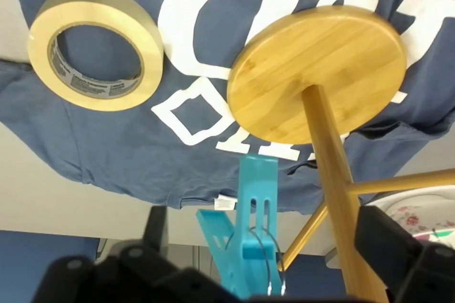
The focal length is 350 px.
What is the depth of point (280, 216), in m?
0.587
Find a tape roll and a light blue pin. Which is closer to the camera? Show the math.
Tape roll: pixel (120, 15), depth ≈ 26.5 cm
Light blue pin: pixel (242, 247), depth ≈ 19.9 cm
Depths: 19.9 < 26.5
Closer: light blue pin
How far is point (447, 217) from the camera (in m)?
0.448
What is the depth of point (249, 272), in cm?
19.3
